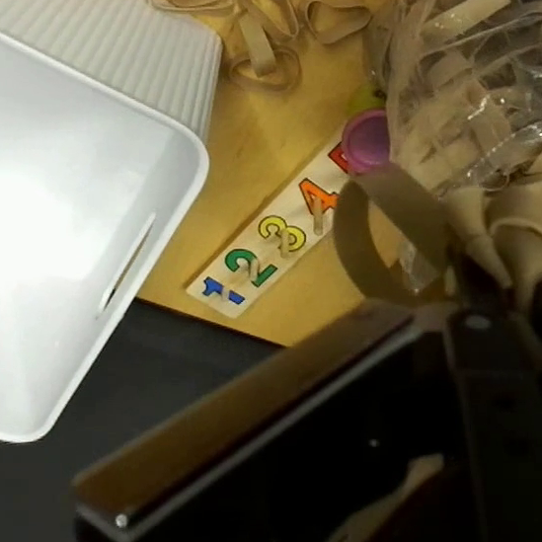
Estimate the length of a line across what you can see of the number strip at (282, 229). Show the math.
Actual size ≈ 5.4 cm
Edge pixels: (261, 209), (307, 253)
Size in the image = √((307 − 261)² + (253 − 209)²) = 64 px
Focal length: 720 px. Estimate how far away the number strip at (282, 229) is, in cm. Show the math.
Distance from the camera = focal length × actual size / size in the image = 720 × 5.4 / 64 = 60.8 cm
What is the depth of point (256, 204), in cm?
58.2
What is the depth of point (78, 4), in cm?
40.6
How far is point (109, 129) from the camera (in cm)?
53.3
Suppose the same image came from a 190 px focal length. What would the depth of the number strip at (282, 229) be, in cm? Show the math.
Distance from the camera = focal length × actual size / size in the image = 190 × 5.4 / 64 = 16.0 cm
